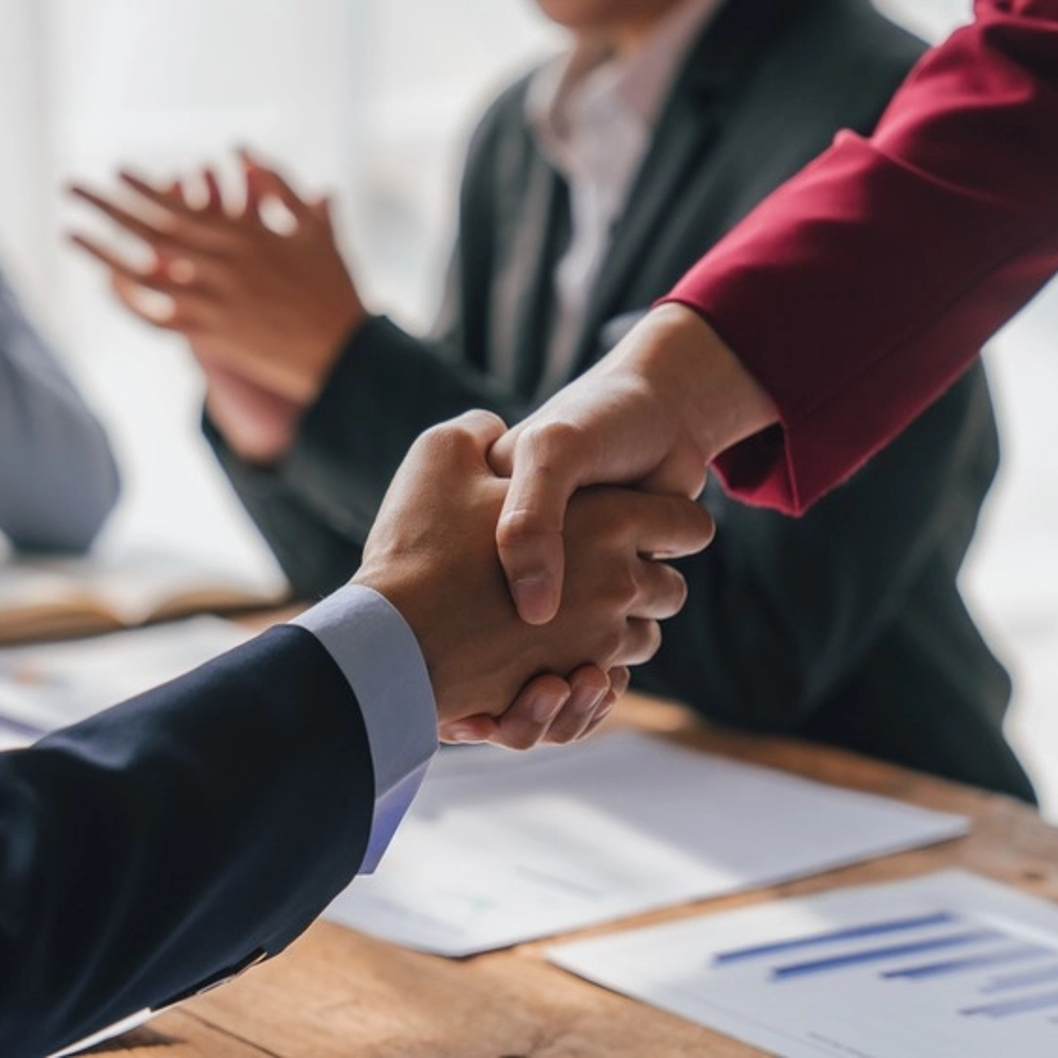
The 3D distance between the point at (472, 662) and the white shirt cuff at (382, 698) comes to 6.3cm.
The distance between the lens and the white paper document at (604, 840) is 107.7cm.
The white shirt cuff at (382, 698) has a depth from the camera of 87.1cm.
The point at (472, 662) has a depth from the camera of 92.6cm.
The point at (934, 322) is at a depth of 105.3cm.
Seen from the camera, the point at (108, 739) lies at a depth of 84.0cm.
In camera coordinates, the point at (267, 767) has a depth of 84.1cm.
